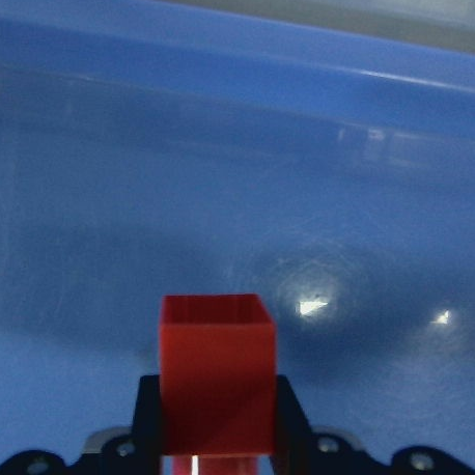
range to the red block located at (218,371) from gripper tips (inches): 1
